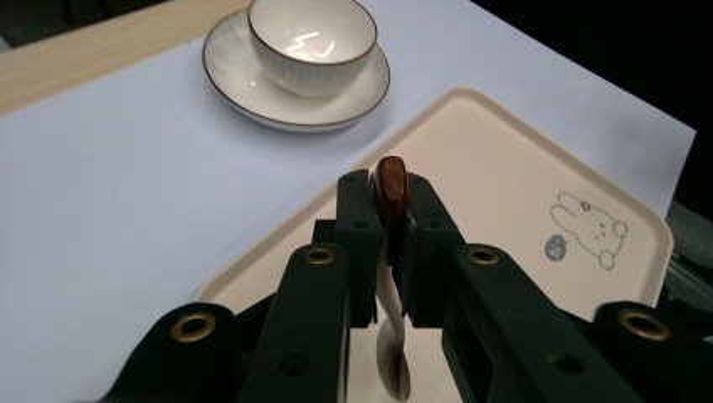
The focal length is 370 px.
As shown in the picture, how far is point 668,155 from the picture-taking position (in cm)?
44.9

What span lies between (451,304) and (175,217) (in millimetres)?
250

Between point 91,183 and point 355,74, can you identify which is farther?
point 355,74

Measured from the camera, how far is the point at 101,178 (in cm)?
27.9

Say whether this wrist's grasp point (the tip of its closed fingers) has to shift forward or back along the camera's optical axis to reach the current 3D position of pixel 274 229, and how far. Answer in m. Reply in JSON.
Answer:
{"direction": "forward", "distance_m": 0.161}

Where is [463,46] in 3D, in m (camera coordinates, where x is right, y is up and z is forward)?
(0.143, 0.209, 0.487)

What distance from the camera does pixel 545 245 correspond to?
1.084 feet

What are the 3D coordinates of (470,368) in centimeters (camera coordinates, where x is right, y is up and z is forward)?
(2.2, -3.3, 7.1)

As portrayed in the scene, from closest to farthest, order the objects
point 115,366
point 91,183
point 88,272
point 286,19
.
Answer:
point 115,366, point 88,272, point 91,183, point 286,19

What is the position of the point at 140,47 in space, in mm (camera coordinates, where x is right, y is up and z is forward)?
(-235, 168, 394)

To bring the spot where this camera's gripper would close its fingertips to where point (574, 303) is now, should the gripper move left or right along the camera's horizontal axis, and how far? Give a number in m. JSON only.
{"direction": "right", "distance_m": 0.173}

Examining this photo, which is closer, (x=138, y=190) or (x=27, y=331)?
(x=27, y=331)

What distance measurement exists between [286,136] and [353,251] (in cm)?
27.5

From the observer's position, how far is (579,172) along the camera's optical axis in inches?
15.29

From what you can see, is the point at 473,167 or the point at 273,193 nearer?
the point at 273,193

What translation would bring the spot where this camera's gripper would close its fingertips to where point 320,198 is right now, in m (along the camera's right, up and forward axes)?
(-0.039, 0.004, 0.185)

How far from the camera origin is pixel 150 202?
277 mm

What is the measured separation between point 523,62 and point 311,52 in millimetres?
310

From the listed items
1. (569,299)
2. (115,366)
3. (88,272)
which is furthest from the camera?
(569,299)

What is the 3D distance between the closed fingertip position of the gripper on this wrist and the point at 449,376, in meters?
0.191

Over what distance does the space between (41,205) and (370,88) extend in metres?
0.289

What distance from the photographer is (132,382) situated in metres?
0.049

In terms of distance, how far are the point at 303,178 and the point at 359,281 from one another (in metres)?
0.243

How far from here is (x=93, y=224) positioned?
258 millimetres

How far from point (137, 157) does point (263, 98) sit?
122 mm

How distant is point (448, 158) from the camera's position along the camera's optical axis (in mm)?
364

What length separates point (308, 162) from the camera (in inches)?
12.96
